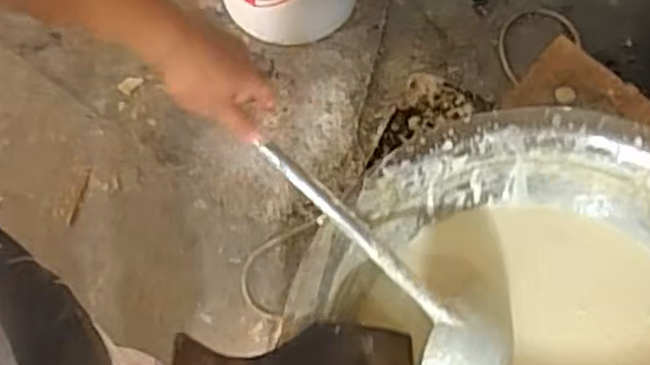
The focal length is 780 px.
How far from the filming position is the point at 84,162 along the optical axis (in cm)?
134.5

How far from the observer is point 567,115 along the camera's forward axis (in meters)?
0.646

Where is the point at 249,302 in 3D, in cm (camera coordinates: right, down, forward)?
(-12.1, 19.4, 127.4)

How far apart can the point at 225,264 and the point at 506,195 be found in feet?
2.245

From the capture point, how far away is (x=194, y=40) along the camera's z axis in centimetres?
49.4

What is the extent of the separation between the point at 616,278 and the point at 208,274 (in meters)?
0.755

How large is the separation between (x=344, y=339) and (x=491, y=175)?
0.202 meters

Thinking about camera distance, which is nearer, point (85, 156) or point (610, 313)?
point (610, 313)

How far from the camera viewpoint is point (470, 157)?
0.651m

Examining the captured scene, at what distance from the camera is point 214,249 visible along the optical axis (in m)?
1.317

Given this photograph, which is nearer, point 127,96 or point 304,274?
point 304,274

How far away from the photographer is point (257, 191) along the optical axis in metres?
1.328

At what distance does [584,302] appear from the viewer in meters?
0.710

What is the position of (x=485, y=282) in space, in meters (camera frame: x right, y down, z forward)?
(0.147, 0.091, 0.713)

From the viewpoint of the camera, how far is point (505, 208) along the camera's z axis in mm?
723

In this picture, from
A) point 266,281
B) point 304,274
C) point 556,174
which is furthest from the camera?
point 266,281

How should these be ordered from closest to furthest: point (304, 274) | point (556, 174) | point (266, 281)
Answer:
point (304, 274), point (556, 174), point (266, 281)

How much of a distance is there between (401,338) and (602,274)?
7.69 inches

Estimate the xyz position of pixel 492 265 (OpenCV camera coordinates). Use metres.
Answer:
(0.154, 0.076, 0.717)

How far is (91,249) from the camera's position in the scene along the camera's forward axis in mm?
1313

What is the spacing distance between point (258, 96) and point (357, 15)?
2.930ft

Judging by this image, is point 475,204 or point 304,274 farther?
point 475,204

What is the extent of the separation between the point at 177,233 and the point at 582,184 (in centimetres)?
80.0
